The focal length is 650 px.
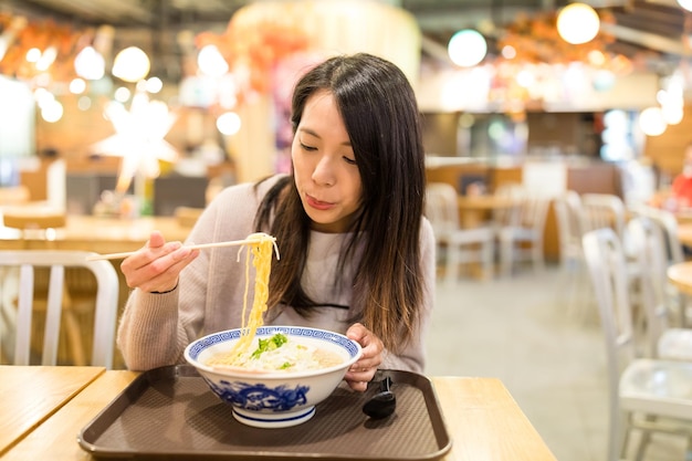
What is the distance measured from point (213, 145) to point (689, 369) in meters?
12.6

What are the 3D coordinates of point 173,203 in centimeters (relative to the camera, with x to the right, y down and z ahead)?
(-119, -18, 448)

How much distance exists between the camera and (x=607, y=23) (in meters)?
9.40

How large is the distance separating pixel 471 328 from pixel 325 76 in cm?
412

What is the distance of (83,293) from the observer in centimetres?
351

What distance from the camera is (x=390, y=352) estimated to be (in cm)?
142

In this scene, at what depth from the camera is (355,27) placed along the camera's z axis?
6812 mm

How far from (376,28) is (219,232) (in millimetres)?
5812

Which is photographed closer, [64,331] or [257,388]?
[257,388]

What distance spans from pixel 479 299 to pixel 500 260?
242cm

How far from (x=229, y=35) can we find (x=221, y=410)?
626 centimetres

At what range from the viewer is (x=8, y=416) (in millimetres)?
1038

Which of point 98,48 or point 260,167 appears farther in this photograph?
point 98,48

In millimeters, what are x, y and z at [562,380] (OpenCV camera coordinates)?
(1295, 901, 3900)

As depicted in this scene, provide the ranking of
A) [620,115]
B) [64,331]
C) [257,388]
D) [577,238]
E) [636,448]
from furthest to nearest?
[620,115]
[577,238]
[64,331]
[636,448]
[257,388]

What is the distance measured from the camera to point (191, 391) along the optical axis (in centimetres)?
112

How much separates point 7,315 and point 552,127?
12.8 m

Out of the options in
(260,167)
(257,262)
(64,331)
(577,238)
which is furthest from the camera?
(260,167)

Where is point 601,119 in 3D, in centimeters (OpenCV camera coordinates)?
(533, -230, 1355)

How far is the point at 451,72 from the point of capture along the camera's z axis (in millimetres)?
13398

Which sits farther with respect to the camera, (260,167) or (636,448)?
(260,167)

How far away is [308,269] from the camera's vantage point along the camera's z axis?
1.53 m

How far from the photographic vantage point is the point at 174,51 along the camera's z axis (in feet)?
43.7
